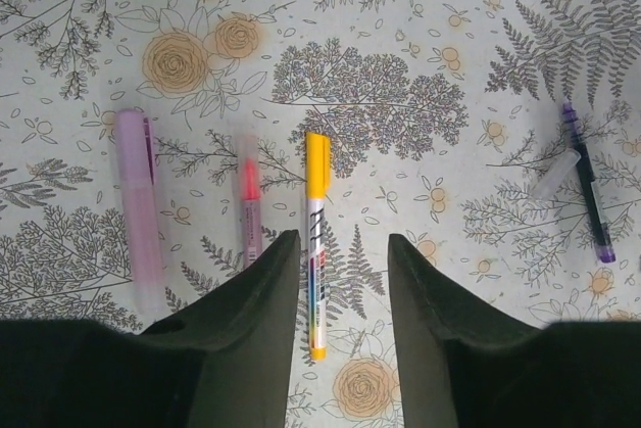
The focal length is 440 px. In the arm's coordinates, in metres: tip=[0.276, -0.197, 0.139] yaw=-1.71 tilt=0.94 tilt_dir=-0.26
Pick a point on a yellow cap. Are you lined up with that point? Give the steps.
Yellow cap: pixel (316, 141)
Going straight down, the gripper lands at: (313, 228)
Offset right in the image ≈ 0.001 m
Offset up in the image ≈ 0.054 m
Image right, in the arm's axes = (cos(yaw), sin(yaw)) = (cos(-1.71), sin(-1.71)) = (-0.139, -0.990)
Image up, in the arm's axes = (-sin(yaw), cos(yaw)) = (0.990, -0.139)
Move = offset right × image right + offset up × image up = 0.001 × (-0.139, -0.990) + 0.054 × (0.990, -0.139) = (0.053, -0.008) m
Goal = tip + move = (0.276, -0.197) + (0.053, -0.008) = (0.329, -0.205) m
Distance to move = √(0.053² + (-0.008)²) = 0.054 m
Lined up (within 0.02 m)? 0.054 ≥ 0.02, so no
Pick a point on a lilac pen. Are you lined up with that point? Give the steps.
Lilac pen: pixel (133, 131)
Going straight down, the gripper lands at: (313, 228)
Offset right in the image ≈ -0.105 m
Offset up in the image ≈ 0.055 m
Image right, in the arm's axes = (cos(yaw), sin(yaw)) = (cos(-1.71), sin(-1.71)) = (-0.139, -0.990)
Image up, in the arm's axes = (-sin(yaw), cos(yaw)) = (0.990, -0.139)
Move = offset right × image right + offset up × image up = -0.105 × (-0.139, -0.990) + 0.055 × (0.990, -0.139) = (0.069, 0.096) m
Goal = tip + move = (0.276, -0.197) + (0.069, 0.096) = (0.345, -0.101) m
Distance to move = √(0.069² + 0.096²) = 0.118 m
Lined up (within 0.02 m)? 0.118 ≥ 0.02, so no
